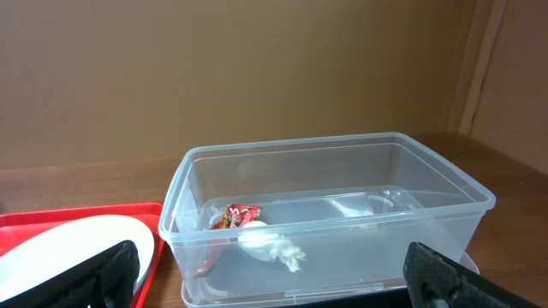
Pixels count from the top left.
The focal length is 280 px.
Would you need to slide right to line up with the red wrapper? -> No.
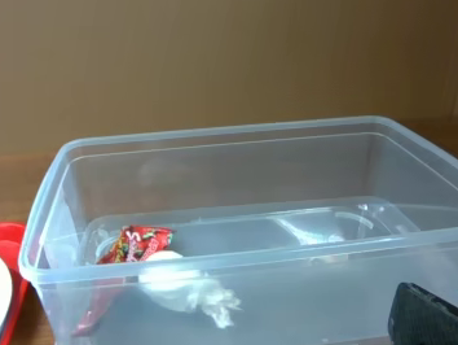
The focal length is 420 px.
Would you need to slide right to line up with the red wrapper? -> No.
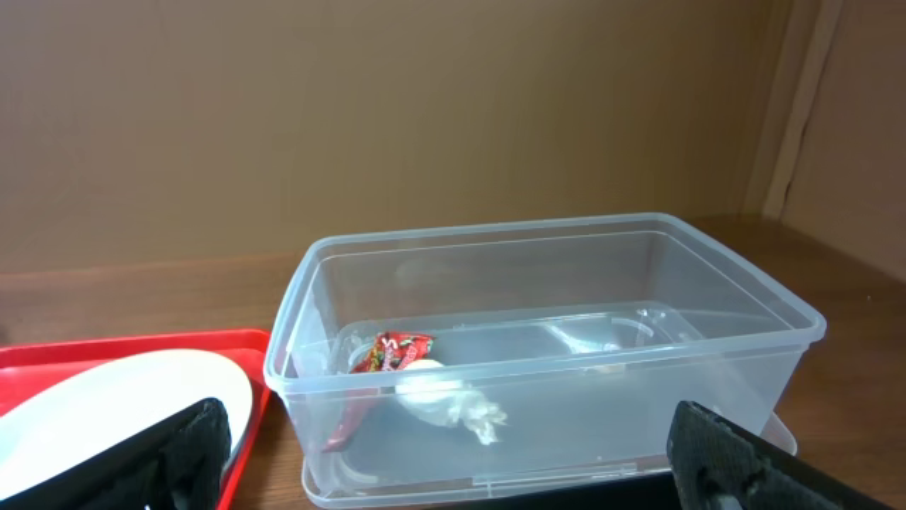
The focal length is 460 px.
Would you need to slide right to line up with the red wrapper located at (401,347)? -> No.
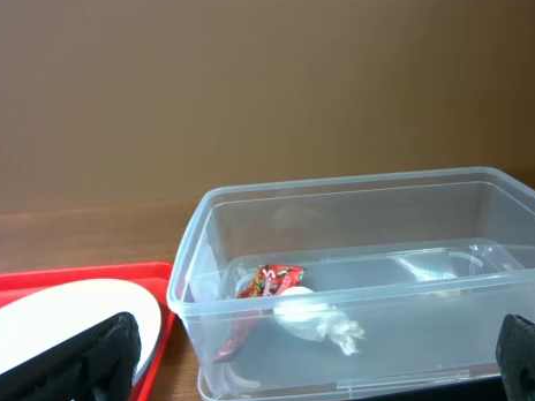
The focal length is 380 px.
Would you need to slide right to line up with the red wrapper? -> No.
